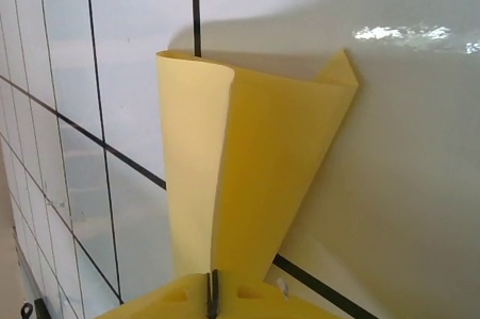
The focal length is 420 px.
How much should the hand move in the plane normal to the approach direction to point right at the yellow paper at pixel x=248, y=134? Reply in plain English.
Aligning the claw with the yellow paper at pixel x=248, y=134 in the end effector's frame takes 8 mm right and 30 mm up.
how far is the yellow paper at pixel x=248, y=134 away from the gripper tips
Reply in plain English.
The separation between the fingertips and the yellow paper at pixel x=248, y=134 measures 37 mm.
